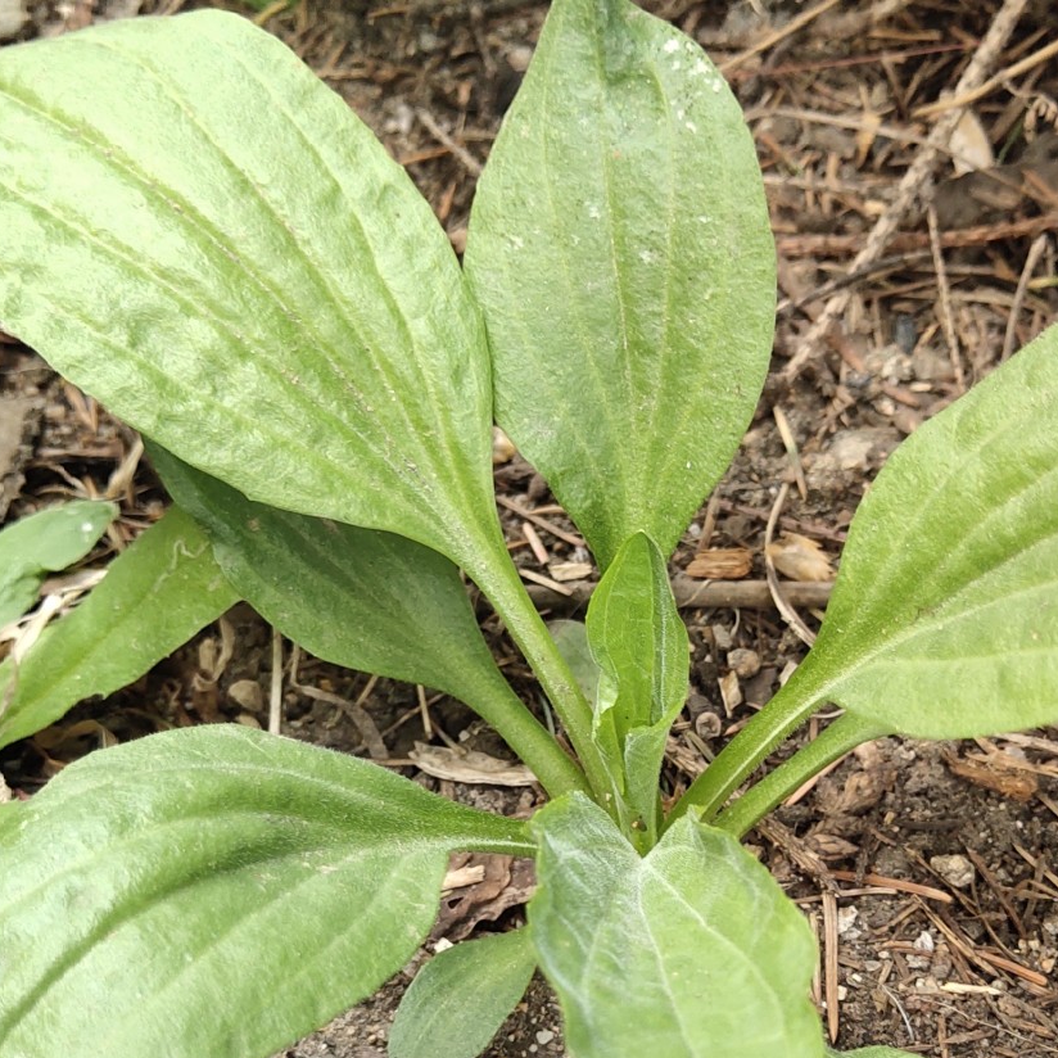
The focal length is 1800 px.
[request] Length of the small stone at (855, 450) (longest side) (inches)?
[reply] about 0.7 in
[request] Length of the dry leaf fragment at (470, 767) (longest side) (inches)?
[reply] about 0.9 in
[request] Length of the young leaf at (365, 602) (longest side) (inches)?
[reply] about 3.7 in
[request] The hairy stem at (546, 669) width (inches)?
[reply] about 0.2 in
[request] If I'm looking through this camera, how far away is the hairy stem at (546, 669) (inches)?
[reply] about 11.8 in
